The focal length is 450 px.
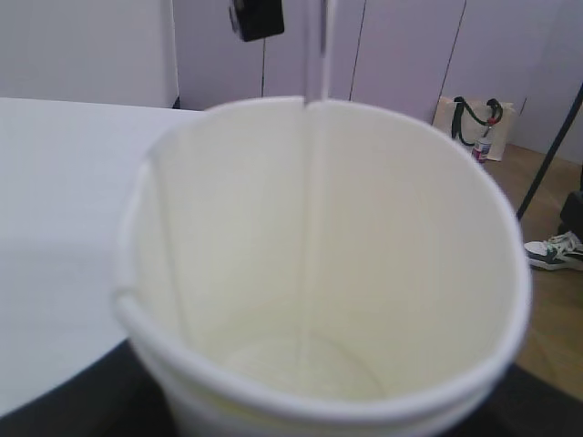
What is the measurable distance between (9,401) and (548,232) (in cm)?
164.4

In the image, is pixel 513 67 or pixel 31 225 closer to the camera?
pixel 31 225

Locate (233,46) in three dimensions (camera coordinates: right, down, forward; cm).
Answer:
(-20.5, -55.5, 159.2)

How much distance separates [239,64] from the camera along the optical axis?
1.626 m

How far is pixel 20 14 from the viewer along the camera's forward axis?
693 mm

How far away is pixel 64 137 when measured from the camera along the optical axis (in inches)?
15.95

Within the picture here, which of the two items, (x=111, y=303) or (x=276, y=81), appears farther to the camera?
(x=276, y=81)

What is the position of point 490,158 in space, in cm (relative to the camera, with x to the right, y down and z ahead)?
(83.3, -18.8, 189.0)

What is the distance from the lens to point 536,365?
1.055 metres

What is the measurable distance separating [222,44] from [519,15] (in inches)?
41.42

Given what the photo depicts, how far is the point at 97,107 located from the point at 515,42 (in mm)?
1635

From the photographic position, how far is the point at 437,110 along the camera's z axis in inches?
69.72

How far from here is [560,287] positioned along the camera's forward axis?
1291mm

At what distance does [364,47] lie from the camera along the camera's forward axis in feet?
5.234

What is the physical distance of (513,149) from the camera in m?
1.983

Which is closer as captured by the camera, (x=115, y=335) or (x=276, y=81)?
(x=115, y=335)

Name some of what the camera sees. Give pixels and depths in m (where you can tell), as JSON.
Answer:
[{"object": "cup", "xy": [319, 274]}, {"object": "shoe", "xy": [557, 250], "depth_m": 1.398}]

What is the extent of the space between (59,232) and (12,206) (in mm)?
49
